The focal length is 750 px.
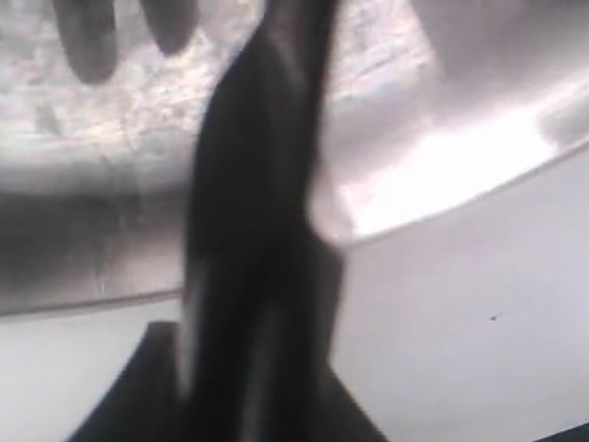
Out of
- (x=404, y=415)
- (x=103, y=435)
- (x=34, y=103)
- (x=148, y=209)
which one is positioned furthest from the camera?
(x=404, y=415)

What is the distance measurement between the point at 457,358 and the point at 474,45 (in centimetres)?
17.7

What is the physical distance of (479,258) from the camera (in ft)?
0.75

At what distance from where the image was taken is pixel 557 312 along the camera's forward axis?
0.28m

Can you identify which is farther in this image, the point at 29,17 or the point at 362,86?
the point at 362,86

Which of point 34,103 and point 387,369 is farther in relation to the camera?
point 387,369

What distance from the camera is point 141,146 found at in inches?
5.21

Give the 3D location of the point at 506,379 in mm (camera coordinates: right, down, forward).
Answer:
(91, 68, 334)

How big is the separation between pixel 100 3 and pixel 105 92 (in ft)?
0.06

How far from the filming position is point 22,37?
106 mm

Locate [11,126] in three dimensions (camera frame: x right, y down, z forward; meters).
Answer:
(-0.045, -0.015, 0.119)

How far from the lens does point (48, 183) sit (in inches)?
5.20

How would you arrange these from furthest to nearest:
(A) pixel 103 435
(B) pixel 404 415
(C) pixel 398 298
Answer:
(B) pixel 404 415, (C) pixel 398 298, (A) pixel 103 435

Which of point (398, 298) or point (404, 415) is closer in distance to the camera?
point (398, 298)

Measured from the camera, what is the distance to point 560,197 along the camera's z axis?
214 mm

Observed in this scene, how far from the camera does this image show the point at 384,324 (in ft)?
0.81

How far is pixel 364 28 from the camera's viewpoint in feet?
0.42

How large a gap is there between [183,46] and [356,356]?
0.17 m

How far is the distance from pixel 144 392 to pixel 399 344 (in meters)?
0.18

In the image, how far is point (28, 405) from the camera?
21.5 cm

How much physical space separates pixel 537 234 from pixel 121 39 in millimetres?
154

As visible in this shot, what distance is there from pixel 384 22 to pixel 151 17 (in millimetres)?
40

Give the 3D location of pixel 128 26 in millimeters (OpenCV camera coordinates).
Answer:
(-24, -28, 110)
